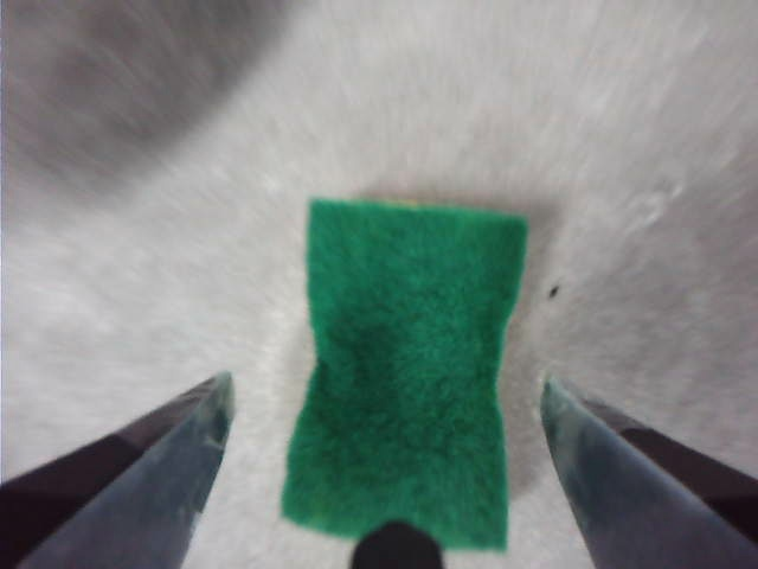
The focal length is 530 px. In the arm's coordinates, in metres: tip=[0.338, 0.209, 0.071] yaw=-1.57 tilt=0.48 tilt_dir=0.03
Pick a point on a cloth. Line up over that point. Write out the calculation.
Cloth: at (409, 397)
Spot straight below the gripper: (388, 378)
Offset right in the image ≈ 0.006 m
Offset up in the image ≈ -0.006 m
Image right, in the arm's axes = (cos(yaw), sin(yaw)) = (cos(-1.57), sin(-1.57)) = (0.001, -1.000)
Image up, in the arm's axes = (-sin(yaw), cos(yaw)) = (1.000, 0.001)
Move = offset right × image right + offset up × image up = 0.006 × (0.001, -1.000) + (-0.006) × (1.000, 0.001) = (-0.006, -0.006) m
Target = tip + move = (0.338, 0.209) + (-0.006, -0.006) = (0.332, 0.203) m
Length of the move = √((-0.006)² + (-0.006)²) = 0.008 m
Lined up before the move (within 0.02 m)? 0.008 < 0.02, so yes
